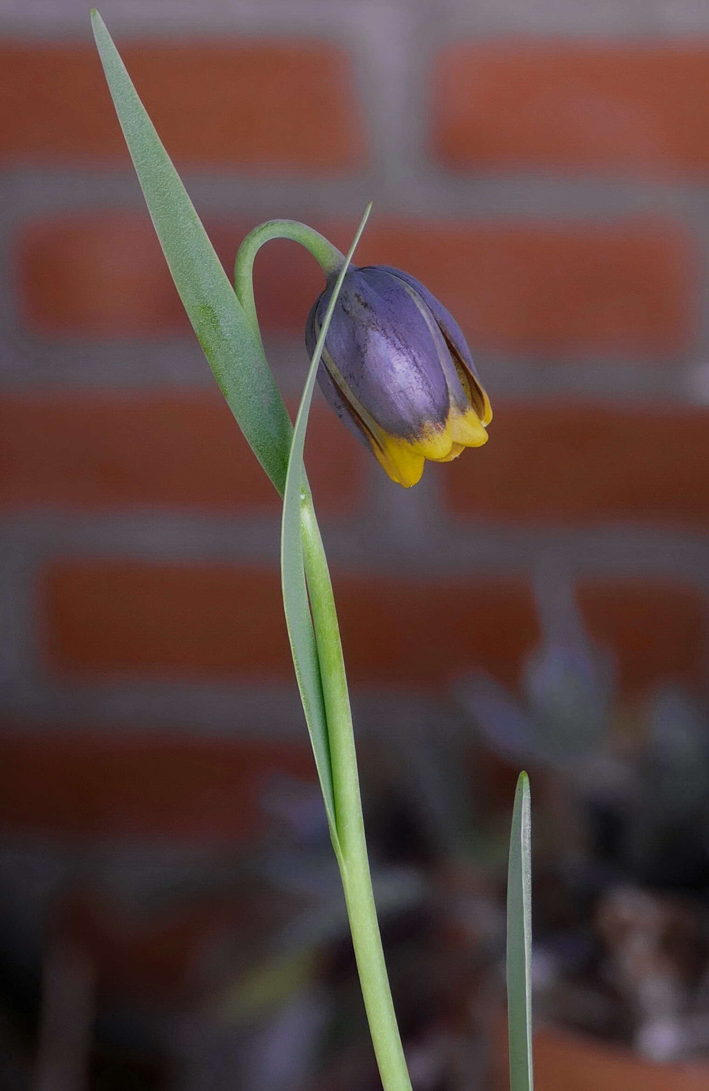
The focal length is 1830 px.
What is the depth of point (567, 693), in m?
0.45
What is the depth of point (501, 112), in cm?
51.9
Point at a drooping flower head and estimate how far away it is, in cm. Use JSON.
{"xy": [399, 372], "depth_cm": 27.0}
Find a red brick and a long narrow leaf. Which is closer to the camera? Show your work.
Red brick: pixel (444, 257), depth ≈ 53.9 cm
Long narrow leaf: pixel (298, 570), depth ≈ 25.7 cm
Compare the depths: 25.7 < 53.9
Answer: long narrow leaf
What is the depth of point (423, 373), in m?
0.27
